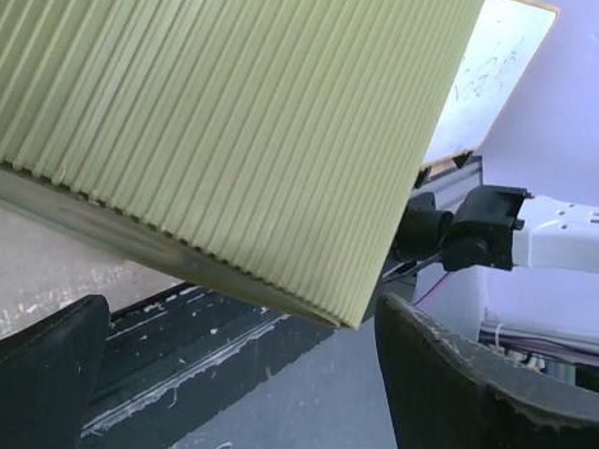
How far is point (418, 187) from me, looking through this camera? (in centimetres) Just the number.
65.3

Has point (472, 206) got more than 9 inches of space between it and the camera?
Yep.

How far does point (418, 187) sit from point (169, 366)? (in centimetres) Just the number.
41.4

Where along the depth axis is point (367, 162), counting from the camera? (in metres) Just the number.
0.190

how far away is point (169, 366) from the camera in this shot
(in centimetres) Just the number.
36.1

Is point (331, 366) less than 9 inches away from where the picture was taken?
Nope.

